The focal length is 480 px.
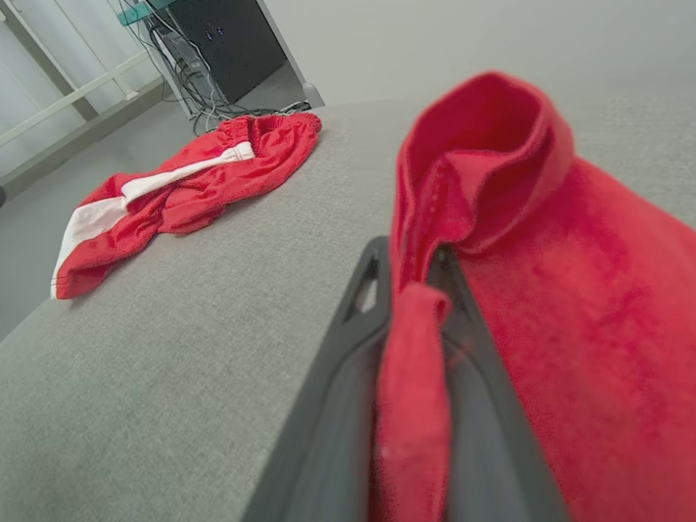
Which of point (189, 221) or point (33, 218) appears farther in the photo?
point (33, 218)

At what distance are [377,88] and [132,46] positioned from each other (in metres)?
2.43

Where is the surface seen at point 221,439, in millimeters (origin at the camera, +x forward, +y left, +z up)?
(239, 58, -83)

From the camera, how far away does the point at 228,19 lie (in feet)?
6.46

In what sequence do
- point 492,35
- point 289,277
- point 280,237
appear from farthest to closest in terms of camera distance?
point 492,35 → point 280,237 → point 289,277

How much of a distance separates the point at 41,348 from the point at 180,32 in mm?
1806

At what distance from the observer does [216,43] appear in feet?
6.44

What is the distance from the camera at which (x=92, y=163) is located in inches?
101.24

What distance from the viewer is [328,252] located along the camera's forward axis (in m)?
0.30

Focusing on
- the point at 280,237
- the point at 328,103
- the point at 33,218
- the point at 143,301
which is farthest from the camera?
the point at 33,218

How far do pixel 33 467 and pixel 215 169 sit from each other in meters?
0.26

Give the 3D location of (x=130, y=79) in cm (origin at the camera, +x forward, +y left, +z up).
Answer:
(286.7, 125.9, 106.1)

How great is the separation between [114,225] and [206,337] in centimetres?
25.0

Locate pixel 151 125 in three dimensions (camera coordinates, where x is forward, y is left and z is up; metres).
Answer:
(2.542, 1.004, 0.700)

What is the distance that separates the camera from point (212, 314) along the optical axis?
0.32 meters

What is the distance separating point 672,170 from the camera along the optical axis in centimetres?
22.2

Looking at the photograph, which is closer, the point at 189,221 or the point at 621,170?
the point at 621,170

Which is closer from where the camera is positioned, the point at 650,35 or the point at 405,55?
the point at 650,35

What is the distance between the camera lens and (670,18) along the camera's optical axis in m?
0.47

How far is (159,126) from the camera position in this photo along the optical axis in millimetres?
2467

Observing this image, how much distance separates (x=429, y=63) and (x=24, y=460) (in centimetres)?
72.8

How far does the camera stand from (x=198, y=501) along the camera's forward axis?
0.22 metres

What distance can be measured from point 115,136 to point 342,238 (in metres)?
2.85
